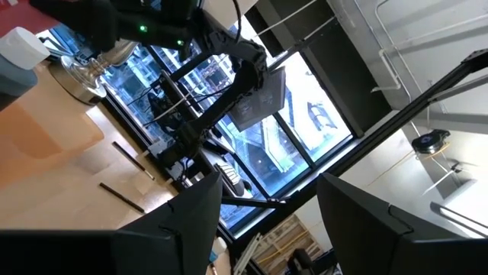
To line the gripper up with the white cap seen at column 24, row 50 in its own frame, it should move 19.1 cm left and 5.6 cm up.
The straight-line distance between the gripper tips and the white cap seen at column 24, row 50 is 22.9 cm.
